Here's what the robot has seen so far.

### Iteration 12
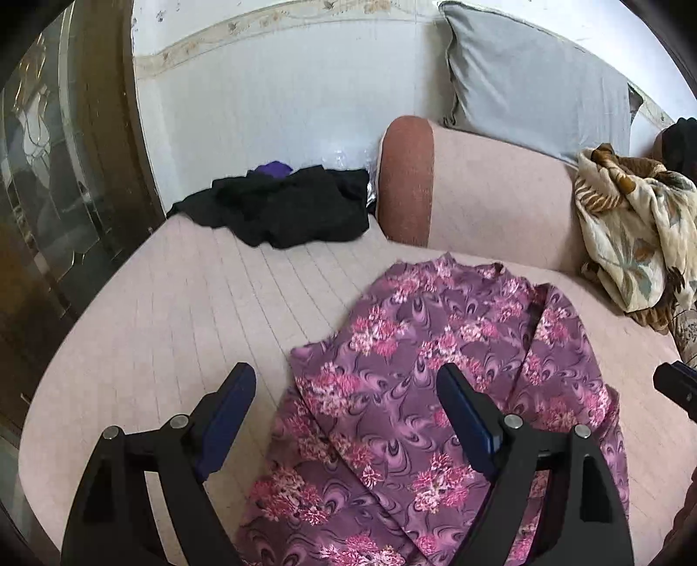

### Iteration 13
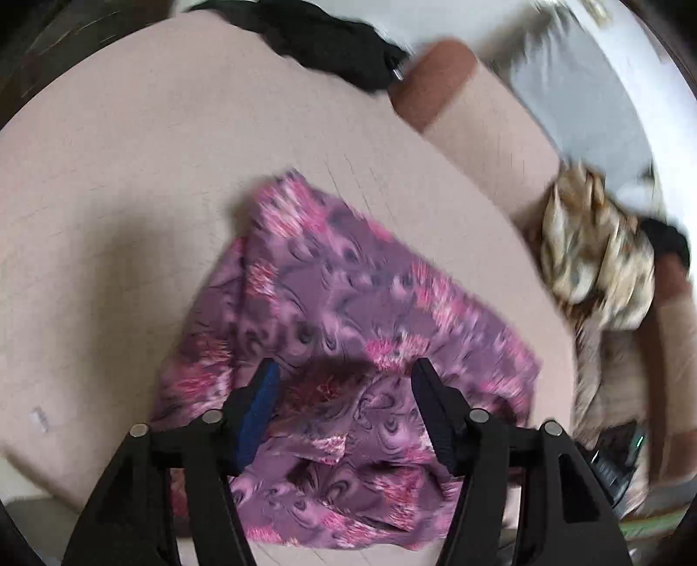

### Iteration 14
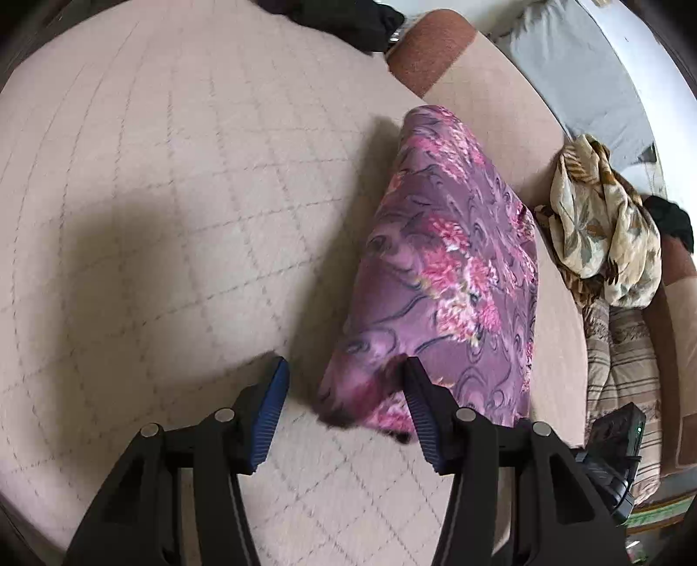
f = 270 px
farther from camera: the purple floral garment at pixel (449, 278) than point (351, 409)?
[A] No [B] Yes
B
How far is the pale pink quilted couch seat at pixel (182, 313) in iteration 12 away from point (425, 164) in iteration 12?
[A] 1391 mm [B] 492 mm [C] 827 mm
B
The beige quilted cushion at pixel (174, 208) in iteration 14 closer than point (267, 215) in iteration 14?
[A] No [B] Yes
B
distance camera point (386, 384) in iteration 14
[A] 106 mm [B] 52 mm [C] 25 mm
A
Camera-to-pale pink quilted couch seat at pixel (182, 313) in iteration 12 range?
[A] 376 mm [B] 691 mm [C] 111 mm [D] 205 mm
A
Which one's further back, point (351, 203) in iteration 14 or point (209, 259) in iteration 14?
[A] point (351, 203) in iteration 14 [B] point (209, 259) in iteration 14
A
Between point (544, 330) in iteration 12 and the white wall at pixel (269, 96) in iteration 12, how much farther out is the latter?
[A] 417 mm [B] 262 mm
B
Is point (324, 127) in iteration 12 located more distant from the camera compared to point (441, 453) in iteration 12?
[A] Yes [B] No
A
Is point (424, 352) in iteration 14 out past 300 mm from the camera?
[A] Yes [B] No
B
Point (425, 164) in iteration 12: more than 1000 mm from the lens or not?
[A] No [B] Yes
A
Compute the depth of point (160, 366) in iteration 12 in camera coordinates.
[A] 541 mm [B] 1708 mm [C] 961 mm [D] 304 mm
D
